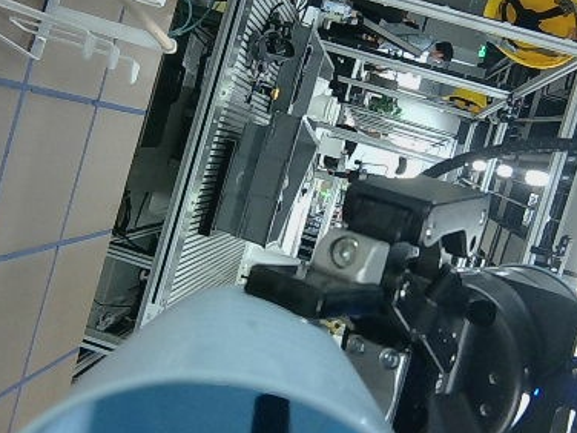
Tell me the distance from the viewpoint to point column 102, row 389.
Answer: 11.0 cm
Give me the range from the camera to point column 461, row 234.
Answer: 23.6 cm
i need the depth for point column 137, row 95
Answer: 131.0 cm
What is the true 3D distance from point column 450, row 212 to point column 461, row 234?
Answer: 2.0 cm
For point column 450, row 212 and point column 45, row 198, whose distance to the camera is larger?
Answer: point column 45, row 198
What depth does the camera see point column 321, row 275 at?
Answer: 19.3 cm
